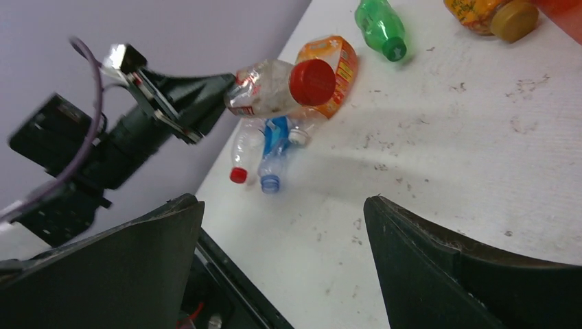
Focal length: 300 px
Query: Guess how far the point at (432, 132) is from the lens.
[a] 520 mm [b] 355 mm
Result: [b]
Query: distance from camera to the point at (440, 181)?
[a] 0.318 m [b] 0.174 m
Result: [a]
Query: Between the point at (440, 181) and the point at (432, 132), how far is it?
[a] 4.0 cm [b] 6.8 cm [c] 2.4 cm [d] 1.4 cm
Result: [b]
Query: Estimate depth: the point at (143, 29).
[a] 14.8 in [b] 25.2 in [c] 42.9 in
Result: [b]
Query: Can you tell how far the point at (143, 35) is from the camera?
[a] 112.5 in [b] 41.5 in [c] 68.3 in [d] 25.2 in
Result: [d]
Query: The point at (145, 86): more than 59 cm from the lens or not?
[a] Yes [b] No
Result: [b]
